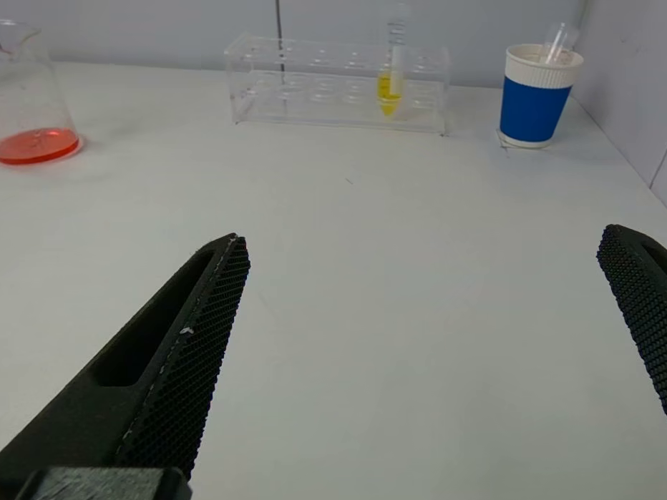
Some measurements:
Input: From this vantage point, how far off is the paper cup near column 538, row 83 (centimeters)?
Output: The paper cup near column 538, row 83 has a depth from the camera of 45.5 cm.
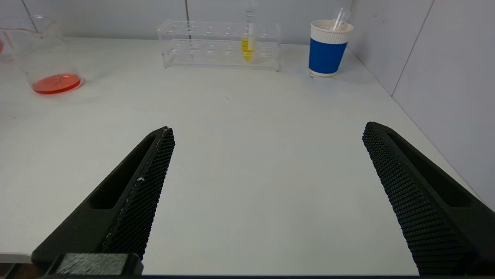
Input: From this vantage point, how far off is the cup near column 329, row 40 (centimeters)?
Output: The cup near column 329, row 40 has a depth from the camera of 45.0 cm.
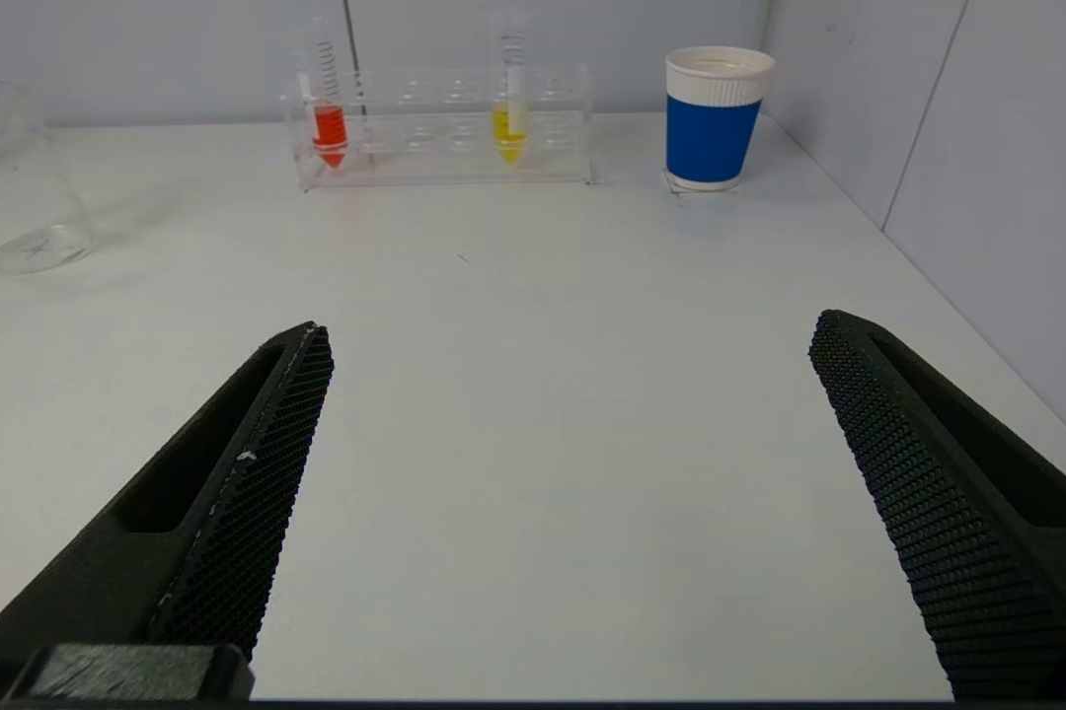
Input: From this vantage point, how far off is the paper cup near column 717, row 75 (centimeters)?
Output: The paper cup near column 717, row 75 has a depth from the camera of 44.3 cm.
